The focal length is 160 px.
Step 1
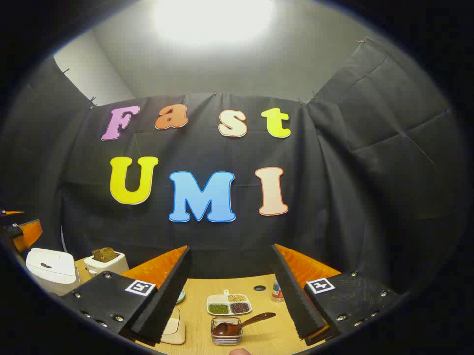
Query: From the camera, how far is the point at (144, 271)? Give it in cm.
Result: 7.6 cm
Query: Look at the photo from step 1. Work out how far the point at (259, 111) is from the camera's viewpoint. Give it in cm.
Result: 115.1 cm
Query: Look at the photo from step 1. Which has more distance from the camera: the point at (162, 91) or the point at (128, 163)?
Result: The point at (162, 91)
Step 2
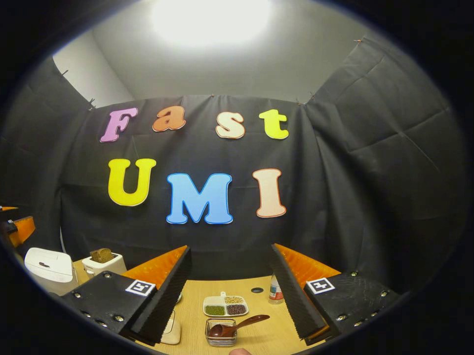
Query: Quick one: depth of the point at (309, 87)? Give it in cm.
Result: 218.9 cm
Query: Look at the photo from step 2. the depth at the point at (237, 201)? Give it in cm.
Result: 89.9 cm
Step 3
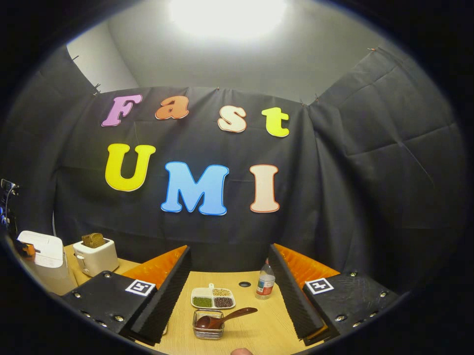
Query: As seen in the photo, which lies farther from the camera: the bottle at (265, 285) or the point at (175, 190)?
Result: The point at (175, 190)
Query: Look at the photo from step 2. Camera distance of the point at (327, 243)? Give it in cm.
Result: 69.9 cm
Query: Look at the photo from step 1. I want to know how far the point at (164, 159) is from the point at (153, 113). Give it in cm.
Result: 47.3 cm
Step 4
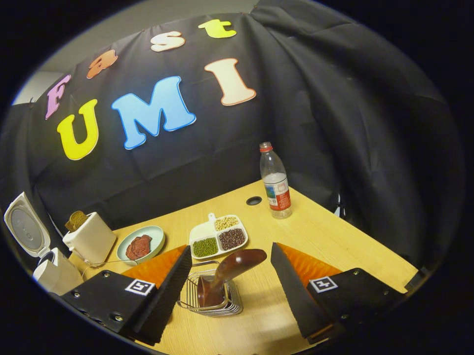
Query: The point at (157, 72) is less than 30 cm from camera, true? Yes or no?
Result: No
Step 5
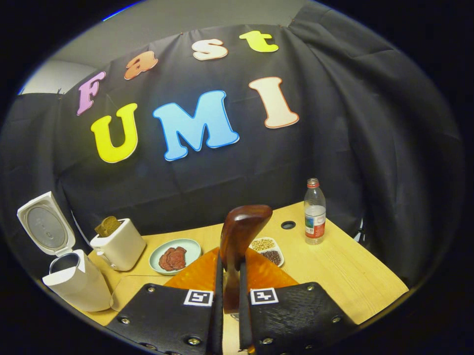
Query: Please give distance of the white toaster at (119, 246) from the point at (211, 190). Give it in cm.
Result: 51.5 cm
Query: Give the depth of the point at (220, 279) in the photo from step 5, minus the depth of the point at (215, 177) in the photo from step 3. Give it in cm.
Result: -83.4 cm
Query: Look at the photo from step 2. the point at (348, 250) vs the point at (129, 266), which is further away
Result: The point at (129, 266)
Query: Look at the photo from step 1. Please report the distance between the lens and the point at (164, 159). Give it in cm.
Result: 91.0 cm
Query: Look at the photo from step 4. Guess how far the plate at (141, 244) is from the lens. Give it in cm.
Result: 41.3 cm
